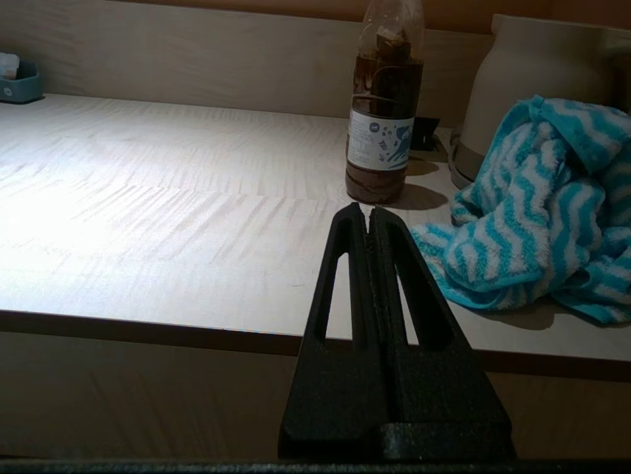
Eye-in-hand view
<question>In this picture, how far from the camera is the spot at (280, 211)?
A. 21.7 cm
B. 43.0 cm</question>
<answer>B</answer>
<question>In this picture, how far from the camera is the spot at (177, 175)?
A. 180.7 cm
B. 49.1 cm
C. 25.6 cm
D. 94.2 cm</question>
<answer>B</answer>
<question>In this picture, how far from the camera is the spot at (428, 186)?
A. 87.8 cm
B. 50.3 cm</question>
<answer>B</answer>
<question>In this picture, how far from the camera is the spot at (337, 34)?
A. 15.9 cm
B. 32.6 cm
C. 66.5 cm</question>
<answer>C</answer>
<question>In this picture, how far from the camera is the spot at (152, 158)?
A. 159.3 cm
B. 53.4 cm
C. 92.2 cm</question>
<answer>B</answer>
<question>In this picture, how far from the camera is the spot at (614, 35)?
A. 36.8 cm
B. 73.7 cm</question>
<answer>A</answer>
